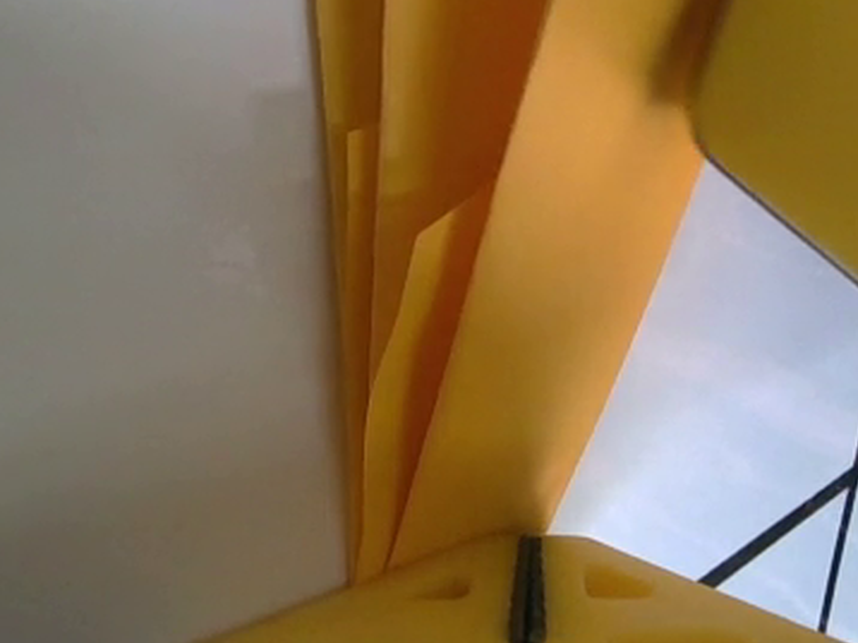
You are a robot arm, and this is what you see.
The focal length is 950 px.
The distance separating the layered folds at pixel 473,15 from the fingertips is 0.057 m.
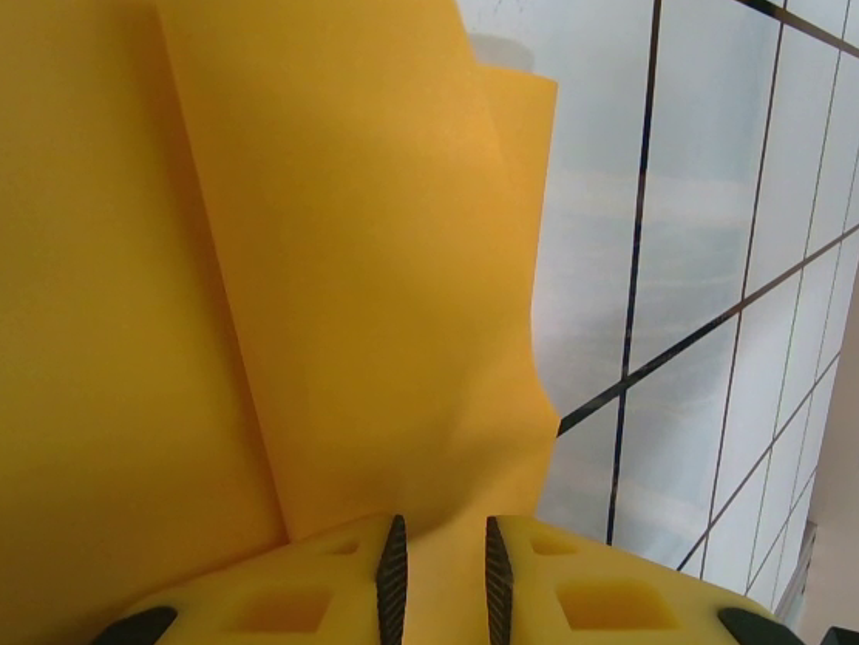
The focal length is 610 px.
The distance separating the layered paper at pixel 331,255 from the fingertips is 0.049 m.
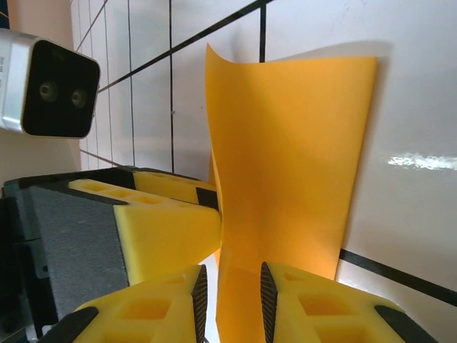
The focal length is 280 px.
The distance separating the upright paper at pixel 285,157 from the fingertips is 0.052 m.
